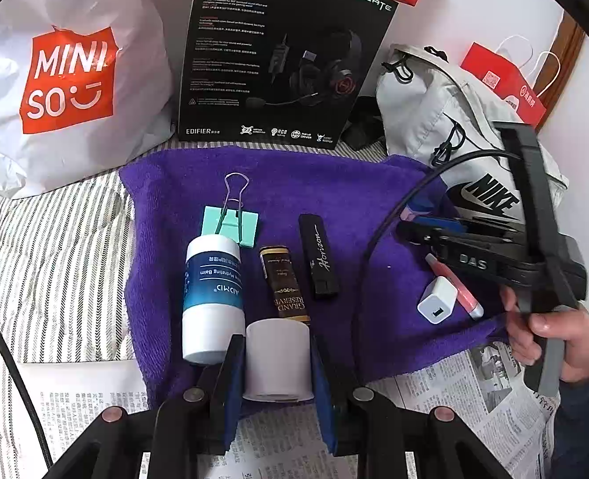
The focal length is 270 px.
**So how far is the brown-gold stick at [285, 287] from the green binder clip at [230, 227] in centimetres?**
6.2cm

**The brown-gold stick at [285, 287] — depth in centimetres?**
18.3cm

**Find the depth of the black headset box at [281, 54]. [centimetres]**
24.1cm

